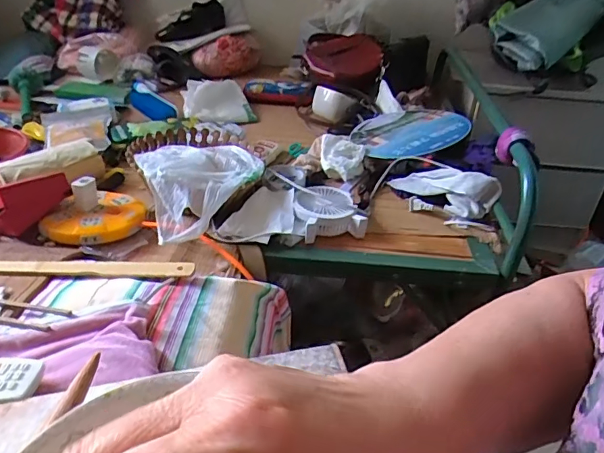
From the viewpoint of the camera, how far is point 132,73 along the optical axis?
4.943 ft

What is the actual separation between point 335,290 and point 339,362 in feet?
2.656

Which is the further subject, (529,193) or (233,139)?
(233,139)

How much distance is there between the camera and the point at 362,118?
125.9 centimetres

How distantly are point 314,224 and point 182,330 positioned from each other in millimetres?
331

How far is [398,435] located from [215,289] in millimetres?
513

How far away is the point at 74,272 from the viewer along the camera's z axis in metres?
0.644

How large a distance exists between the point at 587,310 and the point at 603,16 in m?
1.284

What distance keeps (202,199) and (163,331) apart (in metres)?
0.296

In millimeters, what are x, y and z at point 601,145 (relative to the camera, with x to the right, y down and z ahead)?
(908, -245, 1452)

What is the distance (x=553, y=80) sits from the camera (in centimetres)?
128.5

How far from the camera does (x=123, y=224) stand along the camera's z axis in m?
0.791

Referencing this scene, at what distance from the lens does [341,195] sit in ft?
3.071

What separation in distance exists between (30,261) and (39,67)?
1.112 metres

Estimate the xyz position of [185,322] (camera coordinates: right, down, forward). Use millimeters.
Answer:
(-144, 119, 590)

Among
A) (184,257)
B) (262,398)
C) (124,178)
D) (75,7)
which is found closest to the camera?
(262,398)

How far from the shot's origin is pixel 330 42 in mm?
1418

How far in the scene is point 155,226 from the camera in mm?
809

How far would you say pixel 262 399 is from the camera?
137mm

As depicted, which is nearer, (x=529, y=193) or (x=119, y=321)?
(x=119, y=321)

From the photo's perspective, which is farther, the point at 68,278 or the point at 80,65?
the point at 80,65

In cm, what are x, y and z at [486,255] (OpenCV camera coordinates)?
(32.7, 5.2, 85.1)

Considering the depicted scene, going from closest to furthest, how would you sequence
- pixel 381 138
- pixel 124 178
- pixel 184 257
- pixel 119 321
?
pixel 119 321
pixel 184 257
pixel 124 178
pixel 381 138
